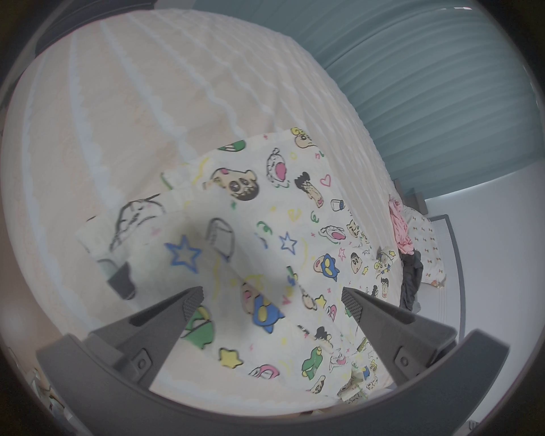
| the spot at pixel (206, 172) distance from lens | 5.0 inches |
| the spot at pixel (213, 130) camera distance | 5.6 inches |
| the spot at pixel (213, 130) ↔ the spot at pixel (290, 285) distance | 7.3 inches |
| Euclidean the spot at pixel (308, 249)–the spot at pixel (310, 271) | 1.1 inches |
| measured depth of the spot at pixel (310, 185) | 8.7 inches |
